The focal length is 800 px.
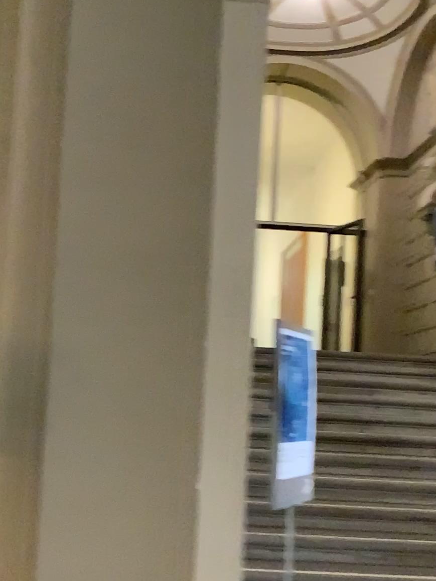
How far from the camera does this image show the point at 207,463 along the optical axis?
8.93ft

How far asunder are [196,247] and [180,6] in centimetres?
86

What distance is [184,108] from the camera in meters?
2.84

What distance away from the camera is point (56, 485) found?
2.62 m

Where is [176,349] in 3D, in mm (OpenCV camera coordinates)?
(-139, 201, 2718)

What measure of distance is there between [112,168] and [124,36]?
475 mm

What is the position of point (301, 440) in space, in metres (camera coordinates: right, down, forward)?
(0.34, 0.62, 3.30)

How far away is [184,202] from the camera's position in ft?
9.18

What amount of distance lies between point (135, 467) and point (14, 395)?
0.51 meters

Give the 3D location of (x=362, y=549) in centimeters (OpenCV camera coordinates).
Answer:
(86, 154, 474)

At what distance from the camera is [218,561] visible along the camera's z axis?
8.96ft

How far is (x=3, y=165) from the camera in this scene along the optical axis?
3.12m

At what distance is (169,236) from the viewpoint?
9.10 ft

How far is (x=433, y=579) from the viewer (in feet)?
14.8

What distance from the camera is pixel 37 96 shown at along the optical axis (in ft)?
9.66

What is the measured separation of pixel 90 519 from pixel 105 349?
1.86 ft
